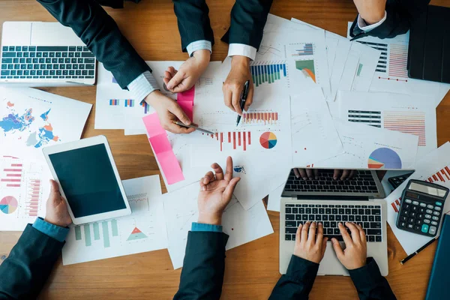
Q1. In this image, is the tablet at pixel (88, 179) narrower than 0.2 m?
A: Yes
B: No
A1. A: Yes

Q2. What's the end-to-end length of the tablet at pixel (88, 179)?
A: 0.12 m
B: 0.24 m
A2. B: 0.24 m

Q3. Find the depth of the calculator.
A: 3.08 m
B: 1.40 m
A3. B: 1.40 m

